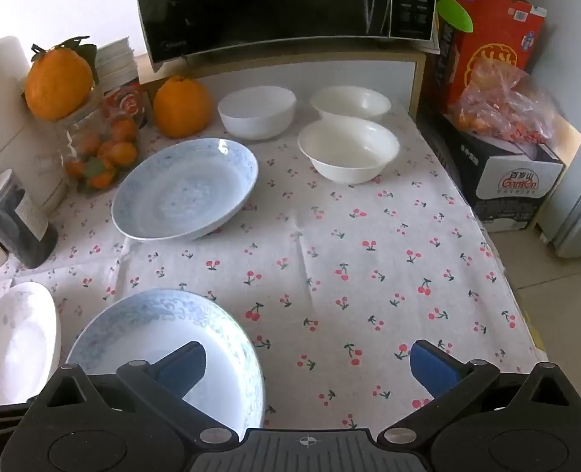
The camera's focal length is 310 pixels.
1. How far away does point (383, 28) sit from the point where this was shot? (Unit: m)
0.396 metres
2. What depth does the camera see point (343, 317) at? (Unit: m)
0.247 metres
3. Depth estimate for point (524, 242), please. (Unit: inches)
25.7 inches
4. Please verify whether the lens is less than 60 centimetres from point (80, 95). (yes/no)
yes
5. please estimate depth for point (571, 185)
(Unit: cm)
51.0 centimetres
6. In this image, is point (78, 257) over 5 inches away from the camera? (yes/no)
yes
